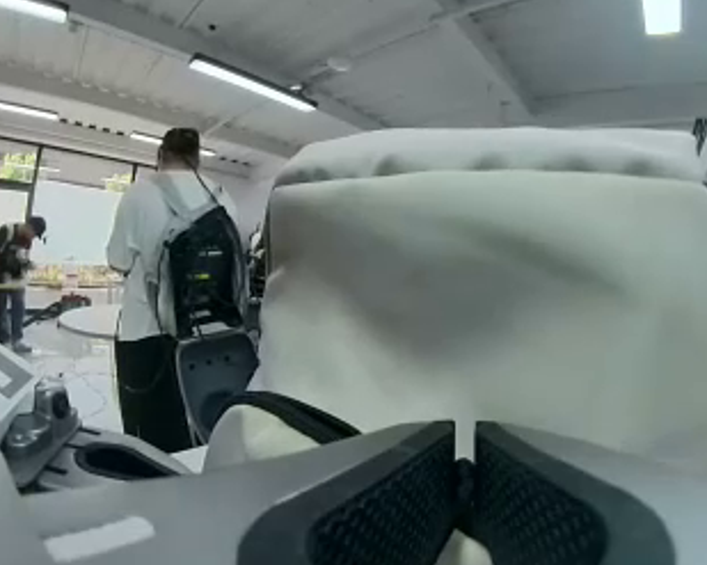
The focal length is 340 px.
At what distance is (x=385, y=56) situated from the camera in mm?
2604

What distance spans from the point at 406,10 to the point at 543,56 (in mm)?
1177

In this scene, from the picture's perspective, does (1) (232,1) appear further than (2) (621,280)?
Yes

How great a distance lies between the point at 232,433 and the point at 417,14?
8.932 ft

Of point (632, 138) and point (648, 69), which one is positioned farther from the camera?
point (648, 69)

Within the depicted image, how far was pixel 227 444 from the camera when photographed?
205 millimetres

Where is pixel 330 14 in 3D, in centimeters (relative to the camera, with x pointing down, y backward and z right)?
(-193.8, -219.6, -29.1)

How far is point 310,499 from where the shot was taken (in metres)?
0.065

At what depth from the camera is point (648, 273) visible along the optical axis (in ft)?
0.268

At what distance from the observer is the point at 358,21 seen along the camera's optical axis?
223.8cm

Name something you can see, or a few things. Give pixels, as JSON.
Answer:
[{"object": "person", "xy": [140, 236]}]

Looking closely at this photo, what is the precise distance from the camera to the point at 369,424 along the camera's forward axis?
16.8cm

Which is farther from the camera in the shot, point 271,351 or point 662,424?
point 271,351

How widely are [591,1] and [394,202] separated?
2557mm

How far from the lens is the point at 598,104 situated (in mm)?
2333

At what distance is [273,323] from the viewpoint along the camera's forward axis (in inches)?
9.95

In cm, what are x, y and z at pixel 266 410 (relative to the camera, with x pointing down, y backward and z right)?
(7.0, -19.3, -5.0)

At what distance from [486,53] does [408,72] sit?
2.886ft
